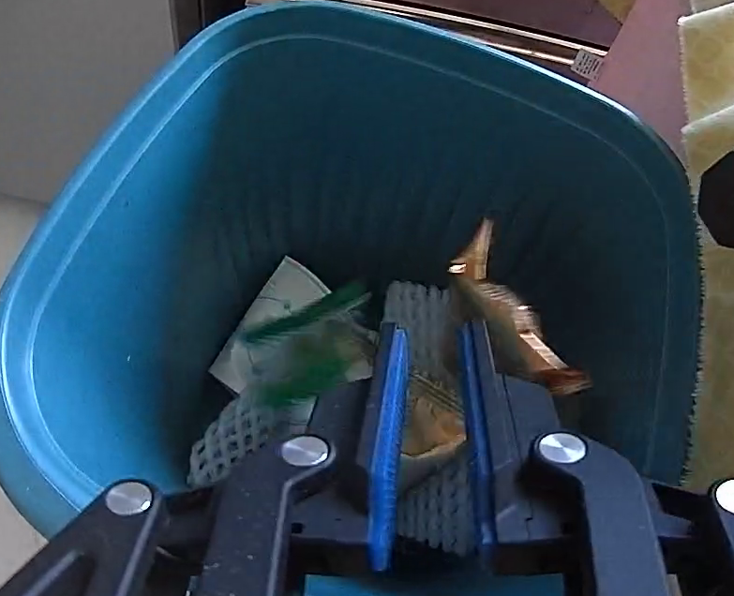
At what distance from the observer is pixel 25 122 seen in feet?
2.203

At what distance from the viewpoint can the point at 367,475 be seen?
80mm

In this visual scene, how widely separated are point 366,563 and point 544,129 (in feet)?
0.587

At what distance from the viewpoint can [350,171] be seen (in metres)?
0.253

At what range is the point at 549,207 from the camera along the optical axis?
22.8 centimetres

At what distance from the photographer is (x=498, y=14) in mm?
568

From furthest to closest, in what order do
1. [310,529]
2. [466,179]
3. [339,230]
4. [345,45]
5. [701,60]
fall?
[339,230], [466,179], [345,45], [701,60], [310,529]

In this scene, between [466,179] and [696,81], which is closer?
[696,81]

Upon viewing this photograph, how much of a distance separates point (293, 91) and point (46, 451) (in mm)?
162

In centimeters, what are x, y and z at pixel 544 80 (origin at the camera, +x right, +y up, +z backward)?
(6.4, 7.8, -19.2)

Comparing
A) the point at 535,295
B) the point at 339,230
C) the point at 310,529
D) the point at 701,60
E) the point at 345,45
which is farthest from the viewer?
the point at 339,230

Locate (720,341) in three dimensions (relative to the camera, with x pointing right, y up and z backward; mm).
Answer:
(93, -15, -133)

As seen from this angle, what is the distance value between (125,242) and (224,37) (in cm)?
8.0

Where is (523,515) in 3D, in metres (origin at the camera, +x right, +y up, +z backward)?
(0.020, -0.031, -0.074)

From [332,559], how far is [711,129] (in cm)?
16.4

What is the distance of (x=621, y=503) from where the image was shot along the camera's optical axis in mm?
68

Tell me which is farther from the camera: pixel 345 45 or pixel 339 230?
pixel 339 230

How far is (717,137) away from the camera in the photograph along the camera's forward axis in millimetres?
150

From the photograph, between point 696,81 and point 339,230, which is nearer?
point 696,81

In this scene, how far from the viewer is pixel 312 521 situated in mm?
75

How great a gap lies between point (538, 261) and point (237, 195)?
137 millimetres

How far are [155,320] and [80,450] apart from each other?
8.1 cm

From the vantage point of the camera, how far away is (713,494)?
67mm
